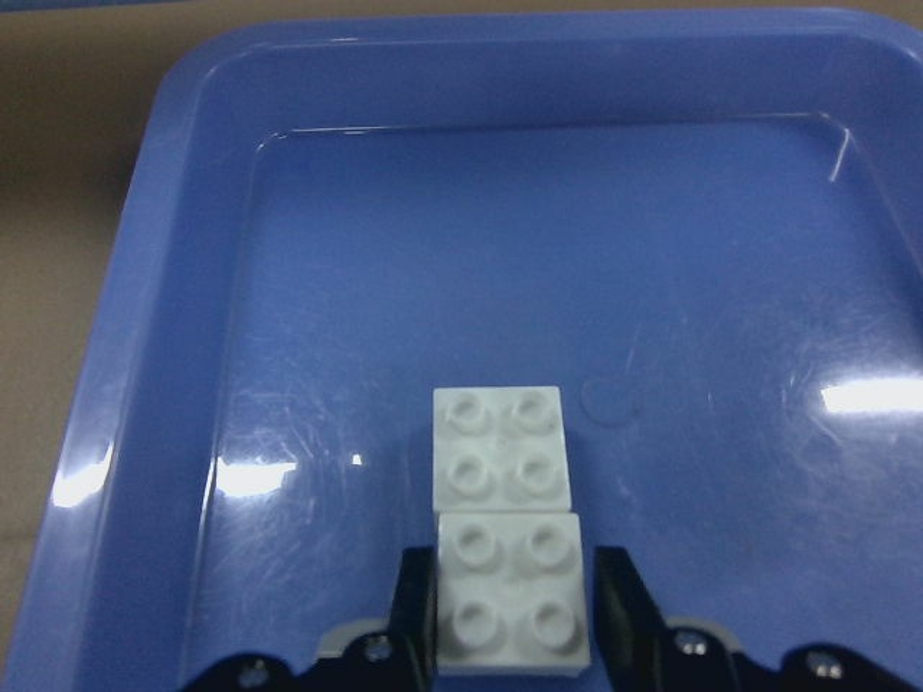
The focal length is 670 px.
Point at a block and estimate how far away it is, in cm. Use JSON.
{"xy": [511, 606], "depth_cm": 14.2}
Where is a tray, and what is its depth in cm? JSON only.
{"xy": [649, 212], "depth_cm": 22.6}
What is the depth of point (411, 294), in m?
0.208
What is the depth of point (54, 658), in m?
0.128
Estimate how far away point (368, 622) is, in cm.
15.2
